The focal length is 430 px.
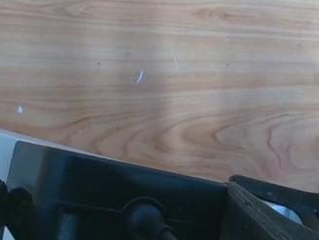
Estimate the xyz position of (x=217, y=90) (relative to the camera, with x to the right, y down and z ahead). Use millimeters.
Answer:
(32, -17, 245)

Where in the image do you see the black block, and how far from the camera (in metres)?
[84,212], 0.118 metres

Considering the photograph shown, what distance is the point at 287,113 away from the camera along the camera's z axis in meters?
0.271

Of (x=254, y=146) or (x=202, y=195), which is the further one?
(x=254, y=146)

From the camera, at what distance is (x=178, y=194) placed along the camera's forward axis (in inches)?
5.07

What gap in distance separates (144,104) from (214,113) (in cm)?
4.4

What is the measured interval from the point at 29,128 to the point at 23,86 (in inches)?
0.78

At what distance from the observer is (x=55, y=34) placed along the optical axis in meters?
0.199

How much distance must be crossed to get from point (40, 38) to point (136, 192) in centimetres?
10.6

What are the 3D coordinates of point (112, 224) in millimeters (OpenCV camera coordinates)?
(-14, 30, 121)

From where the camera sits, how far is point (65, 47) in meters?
0.202

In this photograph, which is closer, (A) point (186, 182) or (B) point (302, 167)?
(A) point (186, 182)

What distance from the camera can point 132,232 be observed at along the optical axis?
121mm

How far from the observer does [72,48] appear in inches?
8.03

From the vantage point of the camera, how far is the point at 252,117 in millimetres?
259

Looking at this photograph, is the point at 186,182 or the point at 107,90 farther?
the point at 107,90

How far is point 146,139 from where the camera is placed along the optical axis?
22.6 cm

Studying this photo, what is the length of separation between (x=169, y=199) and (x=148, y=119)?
0.102m
